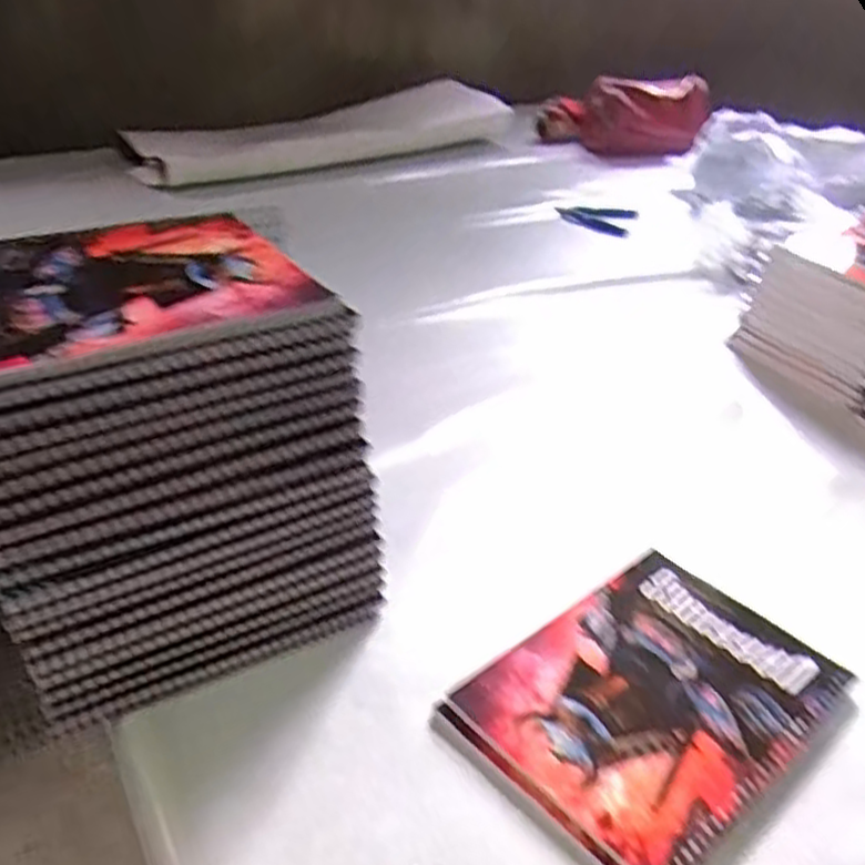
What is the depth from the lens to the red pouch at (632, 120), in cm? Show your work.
Opposite edges: (536, 117), (709, 113)
Actual span parallel to the image plane ≈ 30.5 cm
Apparent span = √((709 − 536)² + (117 − 113)²) = 173 px
Focal length ≈ 810 px
Depth = focal length × actual span / apparent span = 810 × 30.5 / 173 = 142.8 cm
